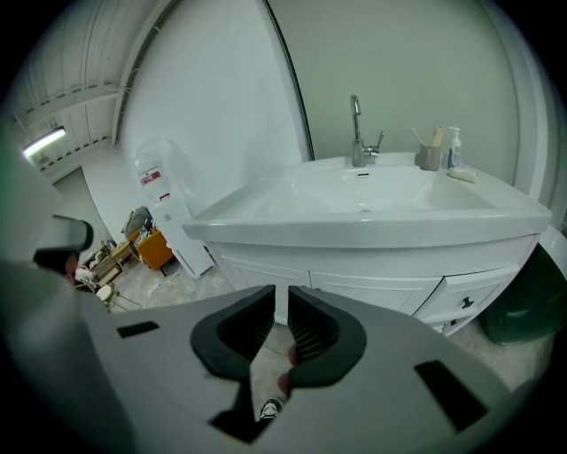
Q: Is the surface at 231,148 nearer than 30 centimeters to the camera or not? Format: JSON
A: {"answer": false}
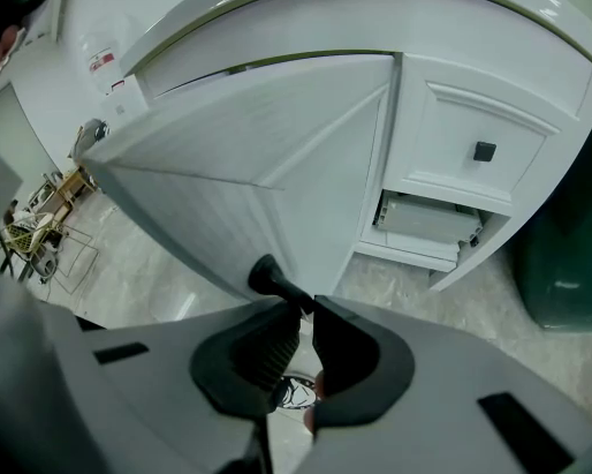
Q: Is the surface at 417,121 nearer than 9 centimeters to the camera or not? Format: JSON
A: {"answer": false}
